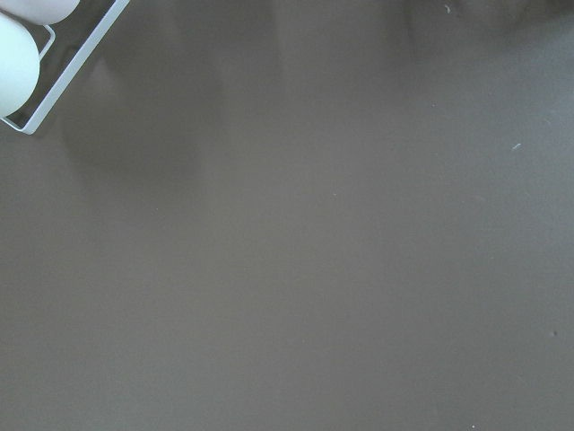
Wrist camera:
[request] What's the depth to the point at (81,45)? Answer in a sentence.
[reply] I'd estimate 360 millimeters.
[request] From this vantage point, how far off is the point at (327,36)? Answer in a sentence.
[reply] It's roughly 367 millimeters from the lens.
[request] How far does the camera sit from the point at (120,157)? Tell me briefly.
[reply] 363 millimeters, roughly.
[request] Estimate depth: the point at (102,168). Tell me briefly.
[reply] Roughly 363 millimeters from the viewpoint.
